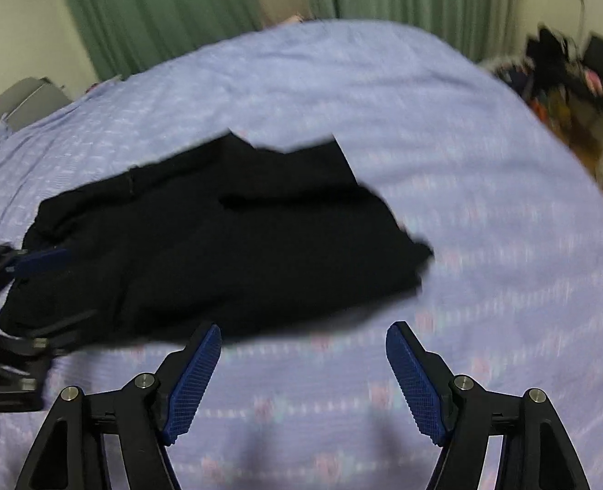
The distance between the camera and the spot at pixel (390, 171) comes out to 304 millimetres.
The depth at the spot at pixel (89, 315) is 226 millimetres.
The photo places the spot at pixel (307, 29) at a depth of 824 millimetres.
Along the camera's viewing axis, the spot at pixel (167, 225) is 292 millimetres out.
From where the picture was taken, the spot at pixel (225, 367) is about 204 millimetres away.
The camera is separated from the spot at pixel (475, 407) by 60 millimetres.
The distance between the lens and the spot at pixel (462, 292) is 213 millimetres.
